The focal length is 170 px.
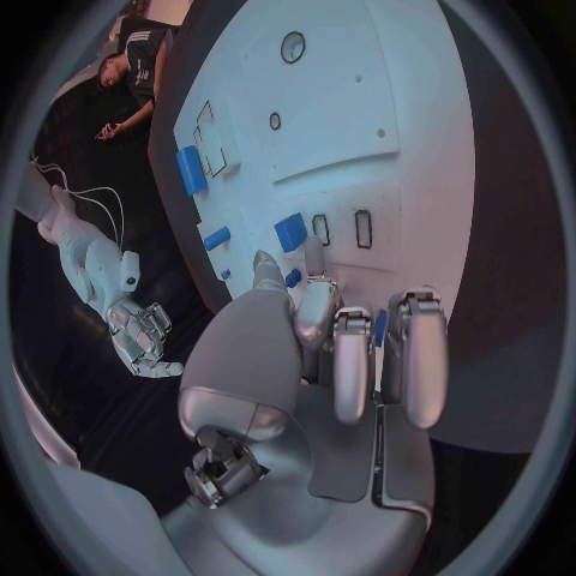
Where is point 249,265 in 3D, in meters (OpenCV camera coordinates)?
(-0.059, -0.025, 0.226)

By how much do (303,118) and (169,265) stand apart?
107.3 centimetres

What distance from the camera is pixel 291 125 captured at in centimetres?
10.4

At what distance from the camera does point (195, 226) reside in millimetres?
318

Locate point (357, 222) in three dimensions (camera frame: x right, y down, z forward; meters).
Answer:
(0.050, -0.039, 0.113)

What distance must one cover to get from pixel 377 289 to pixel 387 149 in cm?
9.3

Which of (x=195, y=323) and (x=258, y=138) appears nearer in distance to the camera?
(x=258, y=138)

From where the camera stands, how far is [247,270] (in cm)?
23.3

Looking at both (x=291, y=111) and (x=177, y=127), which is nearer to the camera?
(x=291, y=111)

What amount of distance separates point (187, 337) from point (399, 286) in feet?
3.706

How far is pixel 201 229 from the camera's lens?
26.8 cm

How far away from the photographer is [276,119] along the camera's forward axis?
0.108 m

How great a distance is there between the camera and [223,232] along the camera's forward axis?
20.9cm

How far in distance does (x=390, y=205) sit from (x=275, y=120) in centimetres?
10.7

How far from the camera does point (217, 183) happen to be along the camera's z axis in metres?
0.198

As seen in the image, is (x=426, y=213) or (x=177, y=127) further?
(x=177, y=127)

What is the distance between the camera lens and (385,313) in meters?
0.136

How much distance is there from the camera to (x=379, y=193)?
0.094 m

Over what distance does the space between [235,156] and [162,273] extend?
3.280 feet

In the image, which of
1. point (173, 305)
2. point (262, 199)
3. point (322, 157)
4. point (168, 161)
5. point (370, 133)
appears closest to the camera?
point (370, 133)

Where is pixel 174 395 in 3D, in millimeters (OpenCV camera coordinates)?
(-588, 438, 629)

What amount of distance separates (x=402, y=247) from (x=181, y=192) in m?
0.405

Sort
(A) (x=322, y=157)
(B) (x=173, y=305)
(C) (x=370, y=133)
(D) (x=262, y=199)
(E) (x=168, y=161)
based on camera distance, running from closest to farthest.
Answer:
(C) (x=370, y=133)
(A) (x=322, y=157)
(D) (x=262, y=199)
(E) (x=168, y=161)
(B) (x=173, y=305)
